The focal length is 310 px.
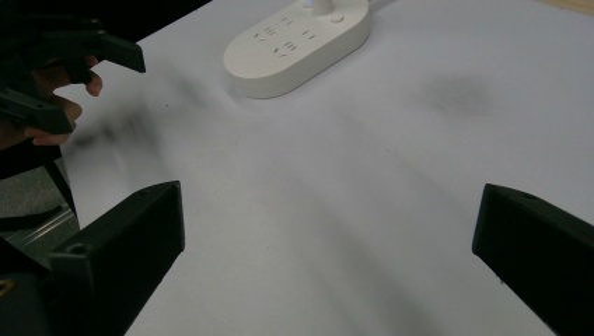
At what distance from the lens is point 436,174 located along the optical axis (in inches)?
9.16

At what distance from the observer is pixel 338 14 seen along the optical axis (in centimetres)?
33.1

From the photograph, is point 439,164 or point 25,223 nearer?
point 439,164

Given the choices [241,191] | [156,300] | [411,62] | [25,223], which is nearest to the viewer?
[156,300]

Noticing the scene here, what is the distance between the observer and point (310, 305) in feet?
0.66

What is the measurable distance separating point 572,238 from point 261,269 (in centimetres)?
19.1

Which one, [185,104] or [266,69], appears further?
[185,104]

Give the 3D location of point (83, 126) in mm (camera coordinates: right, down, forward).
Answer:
(-269, -52, 382)

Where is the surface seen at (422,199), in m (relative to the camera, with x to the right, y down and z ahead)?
(0.093, 0.023, 0.225)

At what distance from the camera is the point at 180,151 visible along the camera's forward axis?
31.5cm

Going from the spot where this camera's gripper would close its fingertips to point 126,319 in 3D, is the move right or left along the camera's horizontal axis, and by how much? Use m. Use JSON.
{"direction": "left", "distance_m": 0.046}

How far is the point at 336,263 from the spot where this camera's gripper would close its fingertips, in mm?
120

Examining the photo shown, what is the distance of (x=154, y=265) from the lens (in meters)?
0.08

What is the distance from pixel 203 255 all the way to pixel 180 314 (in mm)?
44

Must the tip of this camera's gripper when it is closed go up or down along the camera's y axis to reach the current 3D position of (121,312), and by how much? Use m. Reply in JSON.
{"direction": "down", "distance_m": 0.025}

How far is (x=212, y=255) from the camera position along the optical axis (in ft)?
0.79

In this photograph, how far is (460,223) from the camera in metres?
0.21

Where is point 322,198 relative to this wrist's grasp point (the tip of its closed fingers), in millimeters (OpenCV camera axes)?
(12, 18, 133)

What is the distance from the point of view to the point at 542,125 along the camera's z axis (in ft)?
0.77

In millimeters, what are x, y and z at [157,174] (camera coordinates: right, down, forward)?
(-139, 7, 305)

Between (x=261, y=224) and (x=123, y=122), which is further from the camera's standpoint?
(x=123, y=122)

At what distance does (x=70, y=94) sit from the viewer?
430 mm

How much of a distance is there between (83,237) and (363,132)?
23.9 cm

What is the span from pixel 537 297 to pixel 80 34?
0.36 meters

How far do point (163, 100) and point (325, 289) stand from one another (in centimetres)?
29.9

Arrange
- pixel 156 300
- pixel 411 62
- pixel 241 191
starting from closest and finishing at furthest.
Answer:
pixel 156 300
pixel 241 191
pixel 411 62

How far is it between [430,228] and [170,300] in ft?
0.65
